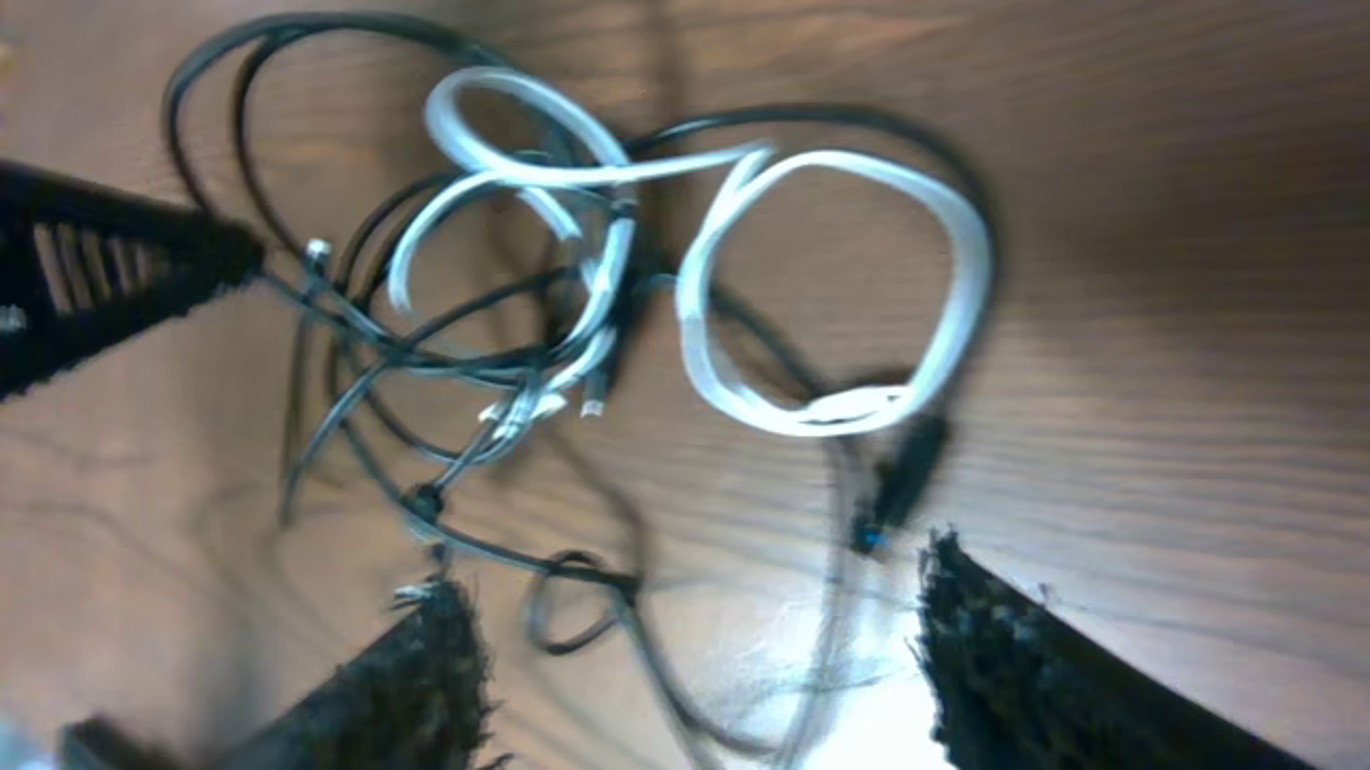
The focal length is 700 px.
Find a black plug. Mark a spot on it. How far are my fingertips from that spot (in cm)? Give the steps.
Where the fingertips would meet: pixel (677, 636), depth ≈ 9.5 cm
Black plug: pixel (906, 473), depth ≈ 20.5 cm
Forward = object depth - fingertip depth = 20.5 - 9.5 = 11.0 cm
Right of the fingertips ≈ 6.7 cm
Down from the fingertips ≈ -0.8 cm
Distance = √(forward² + right² + down²) = √(11.0² + 6.7² + (-0.8)²) = 12.9 cm
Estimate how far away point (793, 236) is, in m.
0.23
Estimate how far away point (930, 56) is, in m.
0.21
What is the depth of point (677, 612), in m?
0.25
